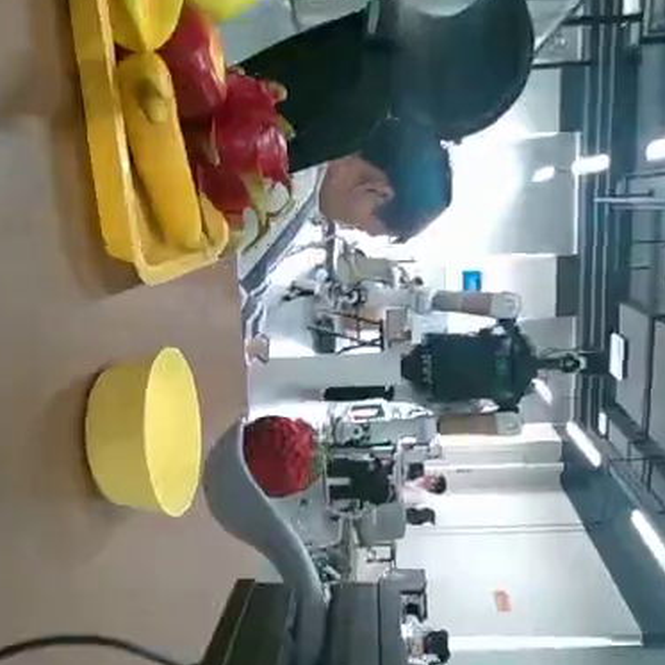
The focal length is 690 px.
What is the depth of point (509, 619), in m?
6.833
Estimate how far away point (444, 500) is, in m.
7.413
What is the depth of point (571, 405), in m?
7.401
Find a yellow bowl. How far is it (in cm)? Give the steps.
Pixel: (143, 410)
Edges: (143, 362), (143, 509)
Size in the image = 509 - 362 = 147 px
Real size ~ 9.6 cm
Depth = focal length * real size / size in the image = 690 * 9.6 / 147 = 45.1 cm
